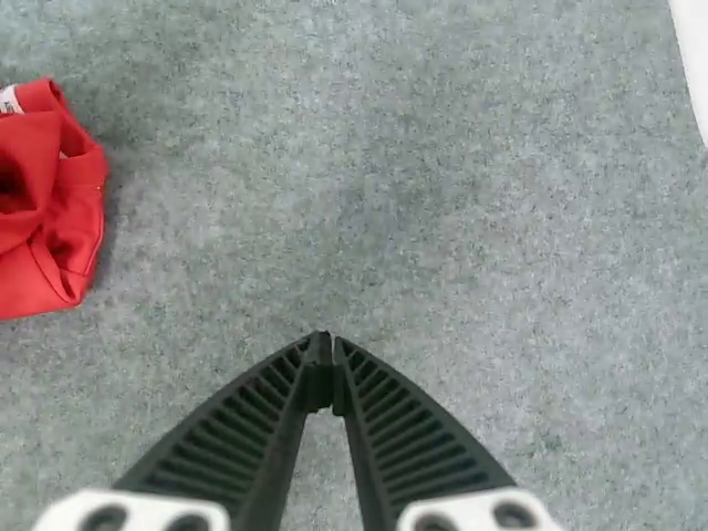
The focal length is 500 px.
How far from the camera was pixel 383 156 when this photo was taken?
0.345 m

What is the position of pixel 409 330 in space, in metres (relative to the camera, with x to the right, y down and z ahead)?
(0.030, 0.043, 0.337)

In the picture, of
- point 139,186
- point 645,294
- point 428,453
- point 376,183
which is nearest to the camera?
point 428,453

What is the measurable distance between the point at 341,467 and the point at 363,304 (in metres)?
0.103

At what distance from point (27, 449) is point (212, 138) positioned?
0.206 meters

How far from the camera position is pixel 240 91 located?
12.75 inches

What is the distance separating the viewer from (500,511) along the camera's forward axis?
0.245ft

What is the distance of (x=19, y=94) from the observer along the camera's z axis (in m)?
0.266

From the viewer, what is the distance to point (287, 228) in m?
0.322

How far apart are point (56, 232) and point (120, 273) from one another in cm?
4.1

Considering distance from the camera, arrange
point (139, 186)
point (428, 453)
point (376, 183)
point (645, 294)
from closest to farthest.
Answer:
point (428, 453) < point (139, 186) < point (376, 183) < point (645, 294)

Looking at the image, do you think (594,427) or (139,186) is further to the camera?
(594,427)

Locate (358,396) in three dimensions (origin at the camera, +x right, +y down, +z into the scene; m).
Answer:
(-0.001, 0.029, 0.109)

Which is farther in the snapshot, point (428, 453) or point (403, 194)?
point (403, 194)

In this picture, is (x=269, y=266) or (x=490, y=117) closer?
(x=269, y=266)

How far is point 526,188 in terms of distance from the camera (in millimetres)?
372

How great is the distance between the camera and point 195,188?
0.310 metres

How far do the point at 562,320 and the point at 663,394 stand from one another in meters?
0.103

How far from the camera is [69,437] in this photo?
0.912ft

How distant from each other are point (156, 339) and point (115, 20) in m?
0.198

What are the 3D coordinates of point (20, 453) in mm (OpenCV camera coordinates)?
(-188, 102, 271)

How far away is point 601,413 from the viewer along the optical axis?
1.207 ft

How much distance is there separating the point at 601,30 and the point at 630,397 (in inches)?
11.53
